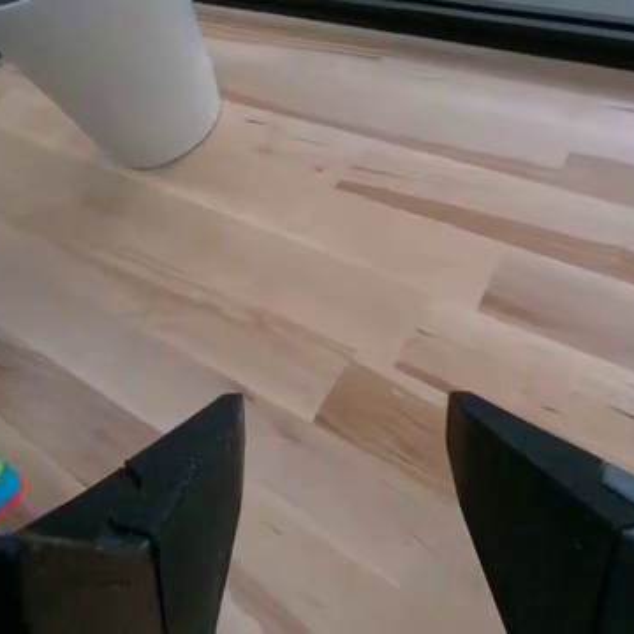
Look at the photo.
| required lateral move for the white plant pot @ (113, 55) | left |
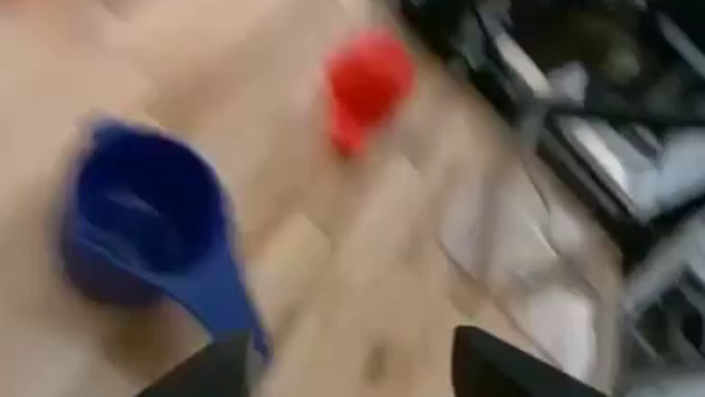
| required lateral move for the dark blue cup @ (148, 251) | left |
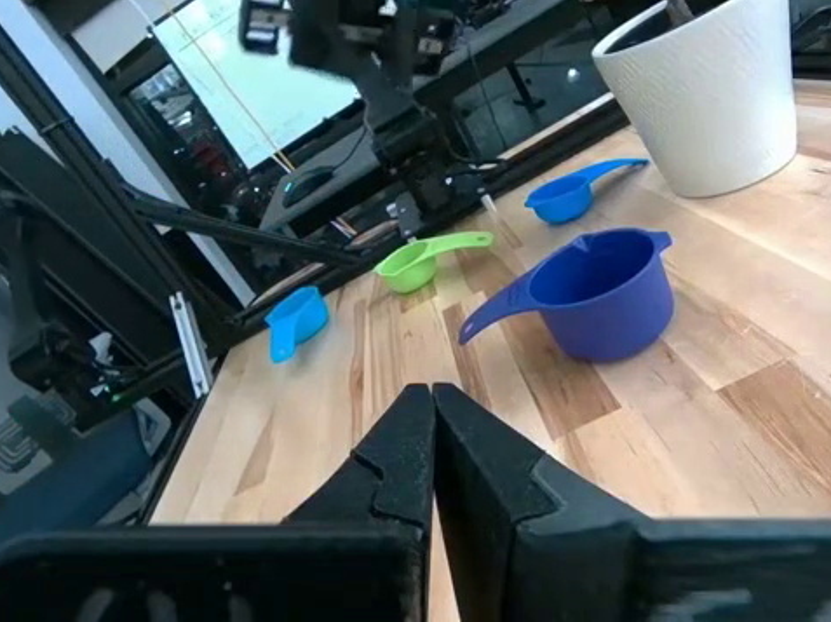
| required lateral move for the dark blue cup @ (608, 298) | right |
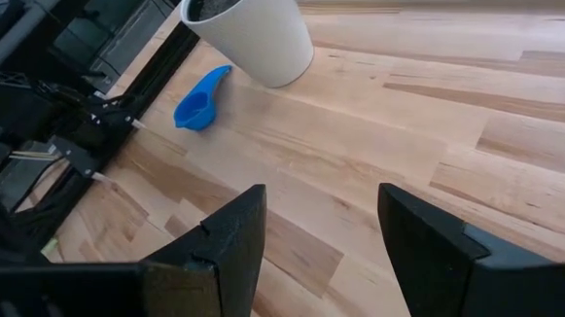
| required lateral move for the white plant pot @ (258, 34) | left |
